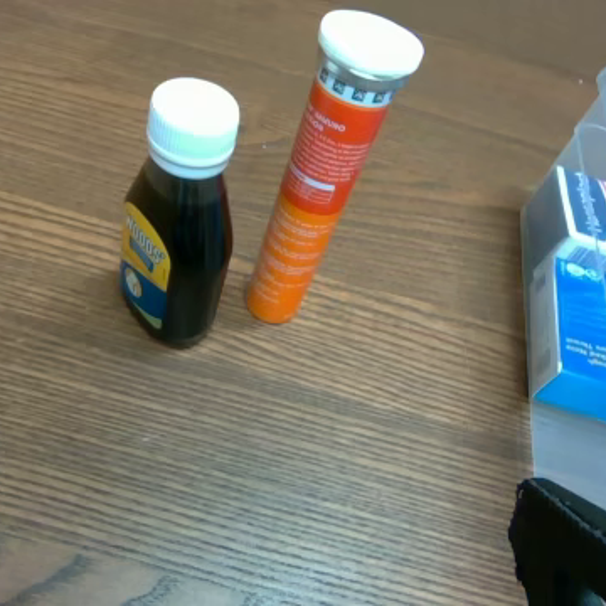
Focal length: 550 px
The white cap seen at <192, 125> - right of the hand or not?
no
The dark bottle seen at <177, 226> - right of the hand or not?
no
The blue box seen at <578, 384> - right of the hand or not?
yes
How much approach distance remains between the fingertips and the dark bottle seen at <177, 226>? In centimetres, please. Reply in plain English.
Moving straight along its axis, the tool tip reaches the level of the dark bottle seen at <177, 226> after 12.0 cm.
Looking at the wrist camera feed, what's the up/down separation between the white cap seen at <192, 125> and the gripper's pointing line? In centimetres, please. Reply in plain English.
In the eye-in-hand camera, the up/down gap between the gripper's aim and the white cap seen at <192, 125> is 4.7 cm up.
Estimate the vertical offset, in the tool frame, from the end-effector axis to the dark bottle seen at <177, 226>. In centimetres, please. Reply in plain English.
In the gripper's frame, the dark bottle seen at <177, 226> sits relative to its pointing line, up or down, at 1.0 cm up.
